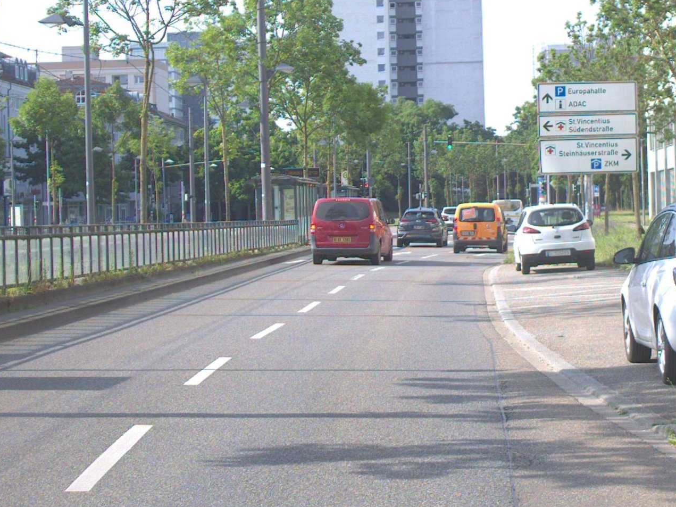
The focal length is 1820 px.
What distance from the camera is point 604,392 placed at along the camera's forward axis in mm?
14720

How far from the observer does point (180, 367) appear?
17150 mm

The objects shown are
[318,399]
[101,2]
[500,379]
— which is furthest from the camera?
[101,2]

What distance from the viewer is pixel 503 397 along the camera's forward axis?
47.1ft

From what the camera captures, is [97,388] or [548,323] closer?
[97,388]

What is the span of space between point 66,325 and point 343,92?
53153 mm

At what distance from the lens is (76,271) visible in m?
28.1

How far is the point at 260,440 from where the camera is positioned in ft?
39.0

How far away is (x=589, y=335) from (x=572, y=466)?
31.7 ft

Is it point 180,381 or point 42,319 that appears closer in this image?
point 180,381

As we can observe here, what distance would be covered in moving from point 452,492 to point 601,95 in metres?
41.5

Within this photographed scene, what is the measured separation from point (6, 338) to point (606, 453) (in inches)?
439

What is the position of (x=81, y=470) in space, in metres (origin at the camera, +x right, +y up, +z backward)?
(-1.48, -1.24, -10.54)

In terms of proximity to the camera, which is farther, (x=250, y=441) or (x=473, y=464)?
(x=250, y=441)

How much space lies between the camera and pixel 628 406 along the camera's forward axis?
44.2ft

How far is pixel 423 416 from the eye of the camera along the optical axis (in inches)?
522

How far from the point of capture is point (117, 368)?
56.1 ft

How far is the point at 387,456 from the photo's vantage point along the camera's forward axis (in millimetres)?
11141

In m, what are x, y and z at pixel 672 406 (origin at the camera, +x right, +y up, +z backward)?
(2.42, -1.10, -13.18)

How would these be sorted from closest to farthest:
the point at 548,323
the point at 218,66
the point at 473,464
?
the point at 473,464 → the point at 548,323 → the point at 218,66

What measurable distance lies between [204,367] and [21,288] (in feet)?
26.7

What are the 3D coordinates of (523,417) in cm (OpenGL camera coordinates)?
(133, -117, -1309)

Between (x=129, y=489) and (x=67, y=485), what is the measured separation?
34 cm
